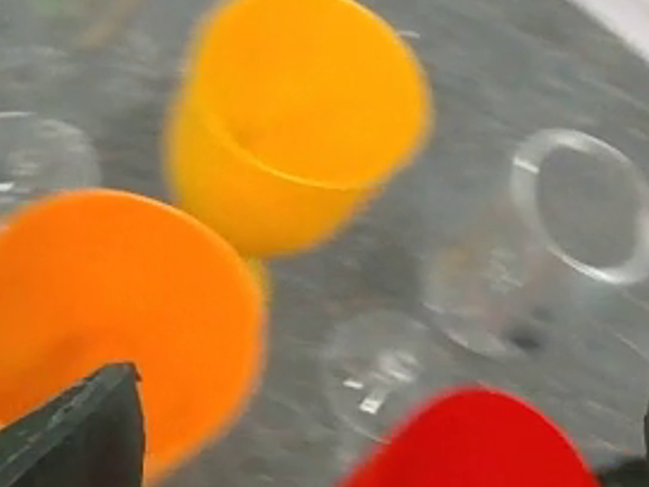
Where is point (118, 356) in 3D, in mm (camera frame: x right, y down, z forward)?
(-68, 38, 348)

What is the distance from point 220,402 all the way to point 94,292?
6.0cm

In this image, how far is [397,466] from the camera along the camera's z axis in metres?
0.32

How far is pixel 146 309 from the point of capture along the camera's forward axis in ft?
1.08

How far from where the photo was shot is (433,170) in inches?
22.52

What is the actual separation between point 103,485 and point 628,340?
1.583 ft

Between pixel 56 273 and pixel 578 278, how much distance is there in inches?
6.62

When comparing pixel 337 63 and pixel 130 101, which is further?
pixel 130 101

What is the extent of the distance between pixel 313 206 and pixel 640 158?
1.188 ft

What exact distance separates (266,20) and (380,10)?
0.26 meters

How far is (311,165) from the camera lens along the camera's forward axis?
410 mm

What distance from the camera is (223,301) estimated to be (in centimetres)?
31.2

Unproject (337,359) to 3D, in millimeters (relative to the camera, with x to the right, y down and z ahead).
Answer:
(7, 56, 496)

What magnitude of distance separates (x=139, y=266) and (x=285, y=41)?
0.11m

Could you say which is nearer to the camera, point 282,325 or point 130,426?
point 130,426

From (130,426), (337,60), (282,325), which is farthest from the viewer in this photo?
(282,325)

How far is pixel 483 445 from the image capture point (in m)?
0.33

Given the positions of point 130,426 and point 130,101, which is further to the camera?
point 130,101

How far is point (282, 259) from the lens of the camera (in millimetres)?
510

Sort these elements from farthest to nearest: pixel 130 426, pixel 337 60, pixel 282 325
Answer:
1. pixel 282 325
2. pixel 337 60
3. pixel 130 426

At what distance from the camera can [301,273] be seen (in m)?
0.51

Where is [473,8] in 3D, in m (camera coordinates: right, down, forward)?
(0.094, -0.147, 0.644)

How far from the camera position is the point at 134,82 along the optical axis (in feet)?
1.73
